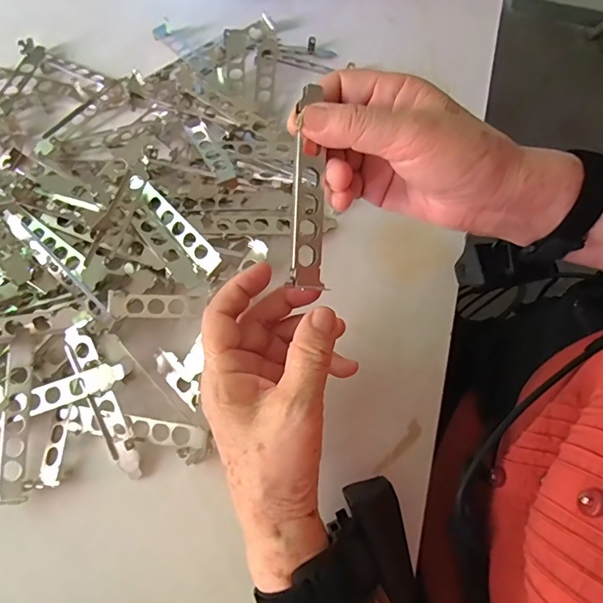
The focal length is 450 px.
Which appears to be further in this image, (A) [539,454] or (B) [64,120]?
(B) [64,120]

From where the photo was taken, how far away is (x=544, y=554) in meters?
0.216

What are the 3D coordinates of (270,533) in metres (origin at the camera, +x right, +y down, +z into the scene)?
(-0.017, 0.123, 0.236)

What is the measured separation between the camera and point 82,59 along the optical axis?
46.1cm

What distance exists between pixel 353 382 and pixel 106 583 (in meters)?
0.219

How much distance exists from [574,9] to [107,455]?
5.643 feet

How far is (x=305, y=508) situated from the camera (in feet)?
0.790

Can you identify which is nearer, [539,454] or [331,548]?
[331,548]

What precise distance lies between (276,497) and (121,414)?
150 millimetres

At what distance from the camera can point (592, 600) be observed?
185 mm

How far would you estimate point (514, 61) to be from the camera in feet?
4.761

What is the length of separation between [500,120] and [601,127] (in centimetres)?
33.1

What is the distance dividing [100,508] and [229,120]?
1.127 feet

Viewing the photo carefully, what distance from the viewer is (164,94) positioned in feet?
1.400

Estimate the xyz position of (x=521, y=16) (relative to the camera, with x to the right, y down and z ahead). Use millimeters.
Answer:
(680, -883, 1383)

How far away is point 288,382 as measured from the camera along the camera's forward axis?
9.57 inches

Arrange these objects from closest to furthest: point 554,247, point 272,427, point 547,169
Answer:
point 272,427, point 547,169, point 554,247

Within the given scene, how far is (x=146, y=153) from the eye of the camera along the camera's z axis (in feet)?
1.272

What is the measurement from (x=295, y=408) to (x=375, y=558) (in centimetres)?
10.8

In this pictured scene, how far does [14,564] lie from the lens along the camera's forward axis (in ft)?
0.998

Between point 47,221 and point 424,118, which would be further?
point 47,221

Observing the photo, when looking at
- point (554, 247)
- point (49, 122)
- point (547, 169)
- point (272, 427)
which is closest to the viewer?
point (272, 427)

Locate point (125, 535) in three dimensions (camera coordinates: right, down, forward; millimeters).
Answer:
(-122, 163, 311)
